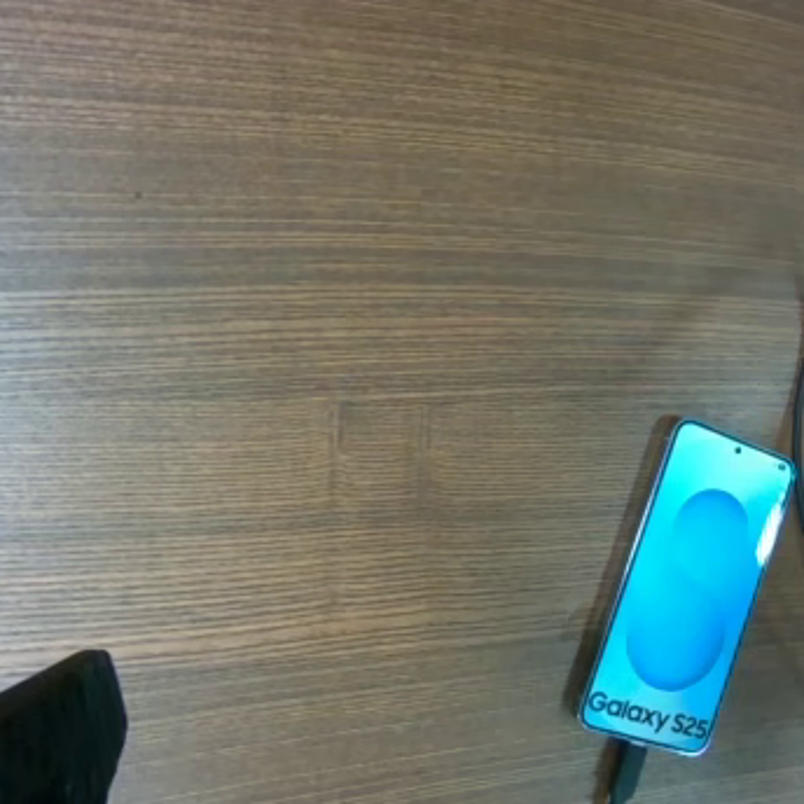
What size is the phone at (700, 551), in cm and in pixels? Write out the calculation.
Real size ≈ 14.5 cm
Opposite edges: (638, 742), (737, 441)
Size in the image = √((737 − 638)² + (742 − 441)²) = 317 px
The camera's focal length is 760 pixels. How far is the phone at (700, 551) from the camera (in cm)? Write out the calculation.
Distance from the camera = focal length × real size ÷ size in the image = 760 × 14.5 ÷ 317 = 34.8 cm
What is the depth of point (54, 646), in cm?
27.5
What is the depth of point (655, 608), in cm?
34.3
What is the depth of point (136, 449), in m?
0.281
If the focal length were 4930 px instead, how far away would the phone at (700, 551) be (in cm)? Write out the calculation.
Distance from the camera = focal length × real size ÷ size in the image = 4930 × 14.5 ÷ 317 = 225.5 cm
